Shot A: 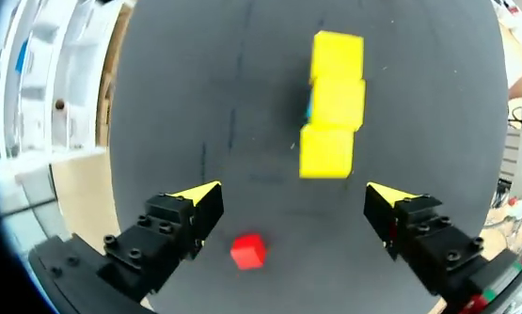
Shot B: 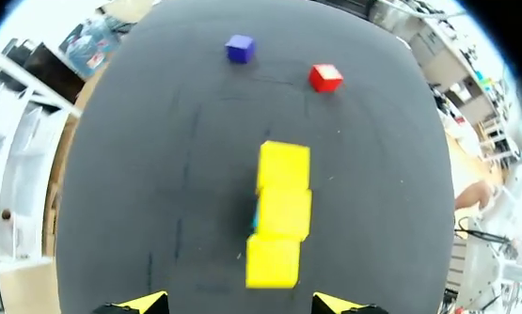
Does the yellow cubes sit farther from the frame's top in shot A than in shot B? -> no
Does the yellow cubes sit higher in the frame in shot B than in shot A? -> no
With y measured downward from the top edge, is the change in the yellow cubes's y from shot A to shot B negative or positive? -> positive
